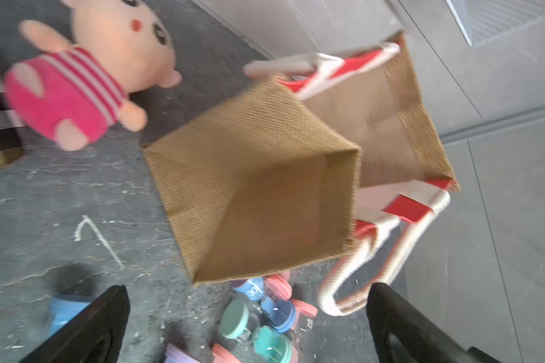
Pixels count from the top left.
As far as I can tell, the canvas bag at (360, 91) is 330 millimeters from the camera.
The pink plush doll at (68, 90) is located 242 millimeters from the end effector's fingertips.
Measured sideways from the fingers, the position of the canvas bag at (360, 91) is 151 millimeters right.
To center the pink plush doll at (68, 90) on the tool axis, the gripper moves 167 millimeters left and 40 millimeters up.
